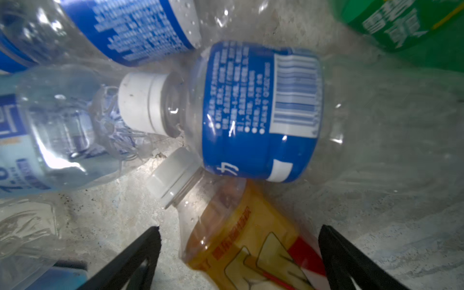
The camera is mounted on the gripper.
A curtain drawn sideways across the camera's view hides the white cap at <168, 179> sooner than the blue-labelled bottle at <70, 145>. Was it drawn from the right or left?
right
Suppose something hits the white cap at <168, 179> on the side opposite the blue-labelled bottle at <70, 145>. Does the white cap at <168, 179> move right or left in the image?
left
